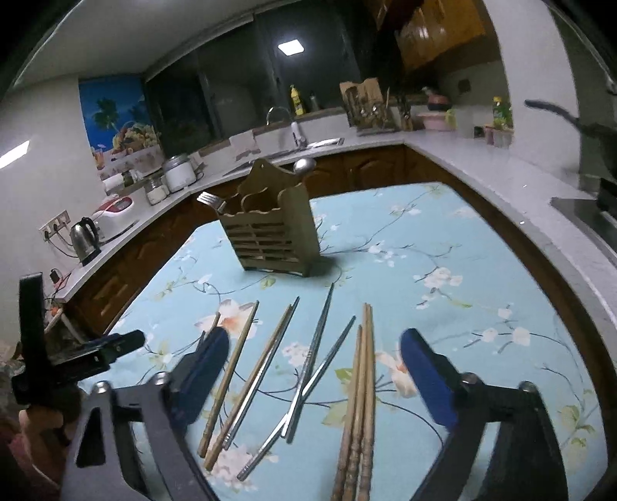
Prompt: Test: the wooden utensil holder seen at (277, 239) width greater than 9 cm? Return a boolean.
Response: true

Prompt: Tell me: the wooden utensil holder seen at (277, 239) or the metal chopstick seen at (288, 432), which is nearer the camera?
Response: the metal chopstick

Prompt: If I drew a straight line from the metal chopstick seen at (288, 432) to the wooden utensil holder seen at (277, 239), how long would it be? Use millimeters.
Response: 260 mm

